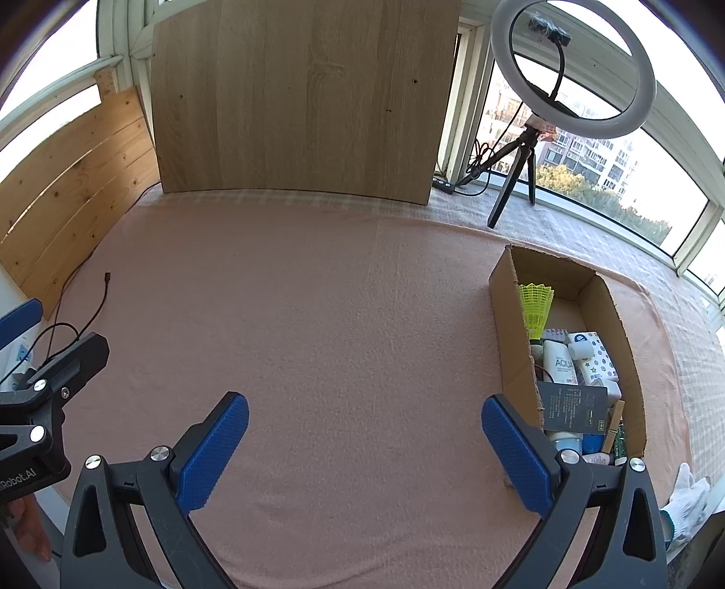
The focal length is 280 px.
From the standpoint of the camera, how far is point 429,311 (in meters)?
0.347

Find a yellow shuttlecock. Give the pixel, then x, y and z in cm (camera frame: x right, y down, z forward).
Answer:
(536,306), at (18.9, -0.1, 26.5)

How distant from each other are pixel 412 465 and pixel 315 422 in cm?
10.6

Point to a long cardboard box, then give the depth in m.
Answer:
(514, 335), 0.255 m

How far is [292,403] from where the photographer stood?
0.270 meters

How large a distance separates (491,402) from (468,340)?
248 mm

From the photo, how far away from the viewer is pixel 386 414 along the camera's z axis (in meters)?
0.270

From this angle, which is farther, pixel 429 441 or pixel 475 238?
pixel 475 238

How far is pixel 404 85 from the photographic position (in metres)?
0.317

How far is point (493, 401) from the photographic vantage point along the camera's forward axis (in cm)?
9.0

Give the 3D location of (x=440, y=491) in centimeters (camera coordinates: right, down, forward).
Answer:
(7.5, 18.0, 22.4)

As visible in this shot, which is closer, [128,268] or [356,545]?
[356,545]

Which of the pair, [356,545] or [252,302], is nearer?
[356,545]

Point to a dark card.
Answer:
(572, 408)

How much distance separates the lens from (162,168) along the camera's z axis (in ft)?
1.190

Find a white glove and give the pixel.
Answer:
(684, 494)

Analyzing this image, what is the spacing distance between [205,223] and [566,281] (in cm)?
58.4

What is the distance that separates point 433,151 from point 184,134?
42.0cm

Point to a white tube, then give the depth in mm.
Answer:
(562, 365), 234 mm

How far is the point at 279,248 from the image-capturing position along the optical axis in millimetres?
395

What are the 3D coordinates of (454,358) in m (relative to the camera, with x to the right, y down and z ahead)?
(0.106, 0.059, 0.311)

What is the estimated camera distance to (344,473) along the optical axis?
23.3 cm

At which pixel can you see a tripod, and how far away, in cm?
[524,147], 35.3 cm
